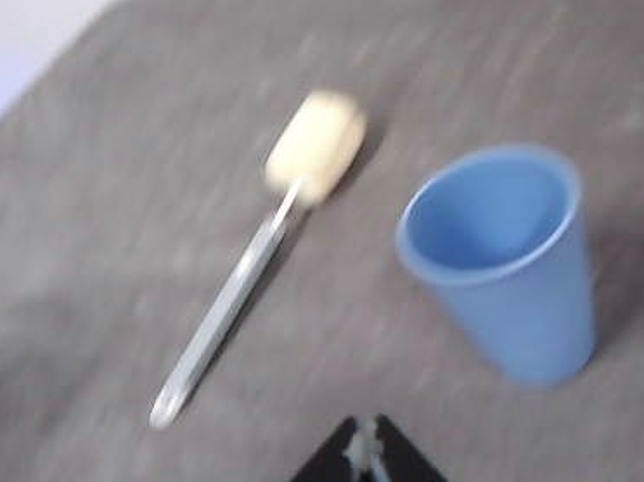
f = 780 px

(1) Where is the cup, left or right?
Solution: right
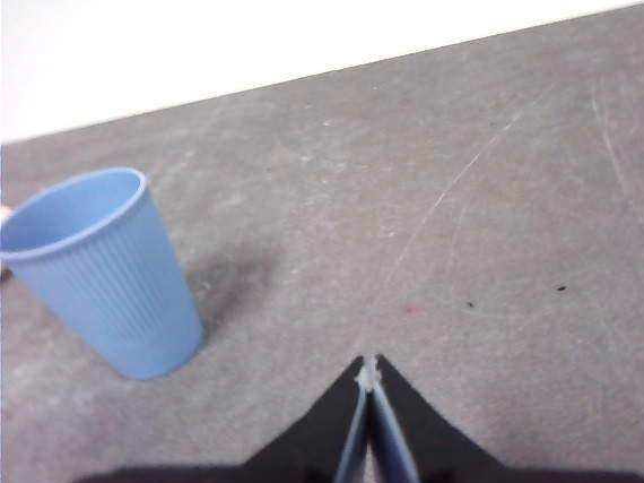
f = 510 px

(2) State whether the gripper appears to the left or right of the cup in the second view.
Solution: right
